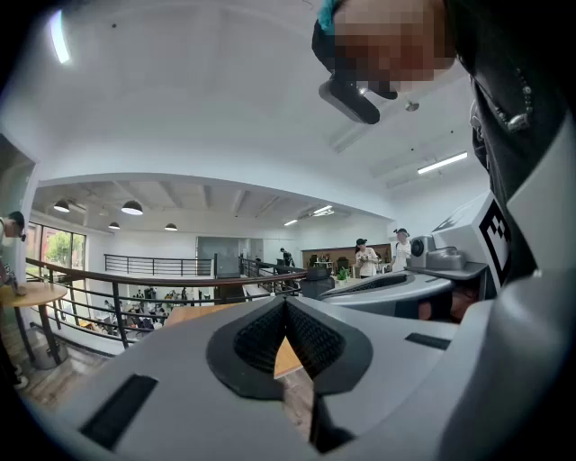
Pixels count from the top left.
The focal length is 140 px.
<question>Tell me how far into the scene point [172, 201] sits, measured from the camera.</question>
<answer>It's roughly 4597 mm from the lens.</answer>
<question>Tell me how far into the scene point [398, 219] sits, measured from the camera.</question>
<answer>It's roughly 3543 mm from the lens.</answer>
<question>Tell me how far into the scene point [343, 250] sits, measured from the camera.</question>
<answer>It's roughly 5384 mm from the lens.</answer>
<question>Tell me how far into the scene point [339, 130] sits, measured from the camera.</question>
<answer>It's roughly 2218 mm from the lens.</answer>
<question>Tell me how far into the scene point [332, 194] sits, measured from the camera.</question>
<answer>It's roughly 2289 mm from the lens.</answer>
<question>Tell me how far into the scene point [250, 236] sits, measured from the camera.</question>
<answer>It's roughly 6965 mm from the lens.</answer>
